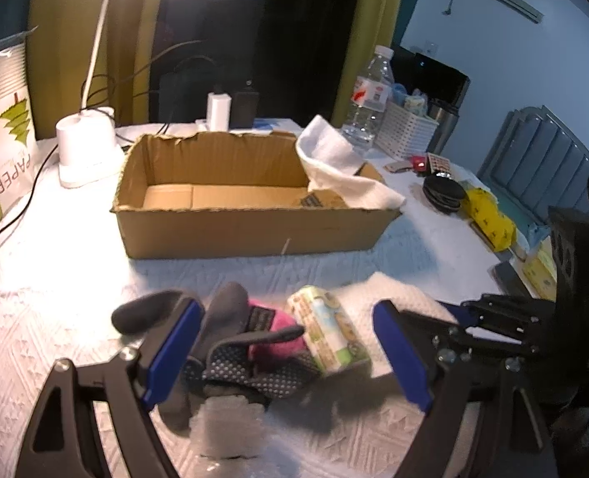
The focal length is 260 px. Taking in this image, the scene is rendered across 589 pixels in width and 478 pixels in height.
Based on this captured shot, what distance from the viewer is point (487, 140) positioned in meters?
1.536

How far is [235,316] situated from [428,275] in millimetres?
239

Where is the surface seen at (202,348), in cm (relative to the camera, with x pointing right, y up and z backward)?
(-5.3, -6.4, -13.2)

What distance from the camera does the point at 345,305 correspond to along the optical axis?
0.196 m

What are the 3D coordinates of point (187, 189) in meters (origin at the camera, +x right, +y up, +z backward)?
(-0.124, 0.058, -0.274)

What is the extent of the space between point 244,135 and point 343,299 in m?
0.202

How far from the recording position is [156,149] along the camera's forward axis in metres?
0.238

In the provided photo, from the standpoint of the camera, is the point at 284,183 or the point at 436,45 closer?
the point at 284,183

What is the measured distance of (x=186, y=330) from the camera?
92mm

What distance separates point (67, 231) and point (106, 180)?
0.321 feet

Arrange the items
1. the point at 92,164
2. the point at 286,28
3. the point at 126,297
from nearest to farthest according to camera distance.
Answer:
the point at 126,297 → the point at 92,164 → the point at 286,28

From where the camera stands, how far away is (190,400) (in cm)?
12.2

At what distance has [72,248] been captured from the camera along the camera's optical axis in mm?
179

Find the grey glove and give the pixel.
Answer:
(228, 334)

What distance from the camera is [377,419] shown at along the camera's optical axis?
0.151 meters

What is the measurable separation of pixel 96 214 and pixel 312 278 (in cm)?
24.4

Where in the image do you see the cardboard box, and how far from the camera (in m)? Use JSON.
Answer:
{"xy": [245, 224], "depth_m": 0.193}

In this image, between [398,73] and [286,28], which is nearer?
[286,28]

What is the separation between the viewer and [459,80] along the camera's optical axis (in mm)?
1255
